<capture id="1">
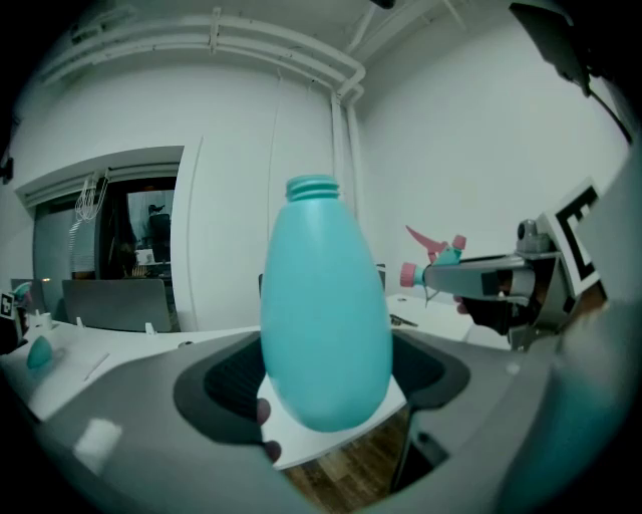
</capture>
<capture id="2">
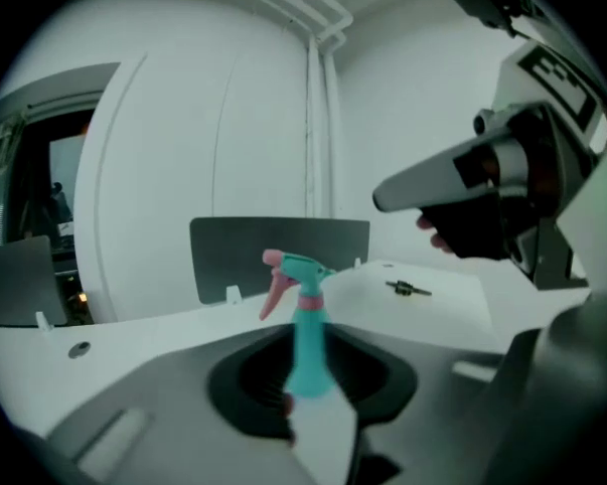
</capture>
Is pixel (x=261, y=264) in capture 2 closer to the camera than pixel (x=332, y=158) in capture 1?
yep
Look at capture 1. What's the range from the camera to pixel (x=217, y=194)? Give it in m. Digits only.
0.704
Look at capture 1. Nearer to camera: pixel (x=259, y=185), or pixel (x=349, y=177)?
pixel (x=259, y=185)
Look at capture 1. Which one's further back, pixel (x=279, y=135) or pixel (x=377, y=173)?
pixel (x=377, y=173)
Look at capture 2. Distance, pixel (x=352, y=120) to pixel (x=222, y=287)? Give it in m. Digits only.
1.312
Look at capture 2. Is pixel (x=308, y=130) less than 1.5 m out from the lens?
yep
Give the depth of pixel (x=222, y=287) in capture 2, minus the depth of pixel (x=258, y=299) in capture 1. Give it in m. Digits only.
-0.464
